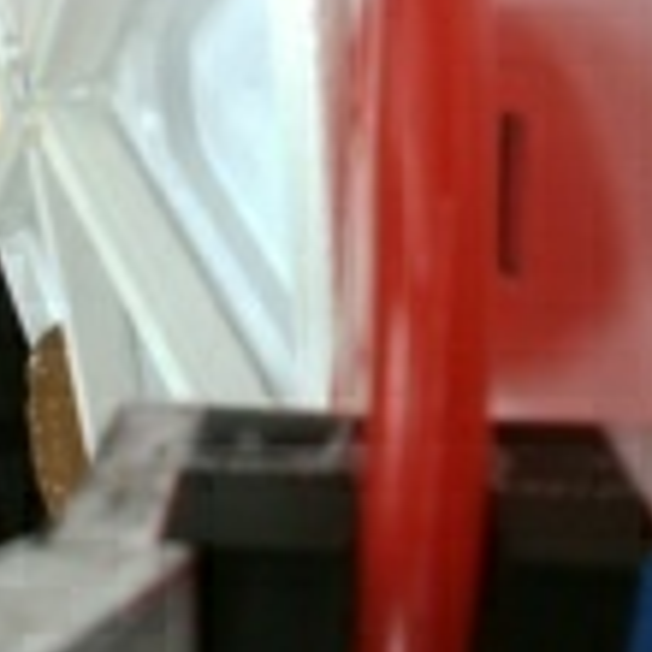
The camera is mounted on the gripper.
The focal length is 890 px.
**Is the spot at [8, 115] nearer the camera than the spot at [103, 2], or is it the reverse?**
the spot at [103, 2]

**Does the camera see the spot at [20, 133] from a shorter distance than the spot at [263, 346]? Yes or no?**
no

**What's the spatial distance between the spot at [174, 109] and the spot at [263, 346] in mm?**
44mm

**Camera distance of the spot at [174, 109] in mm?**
144mm

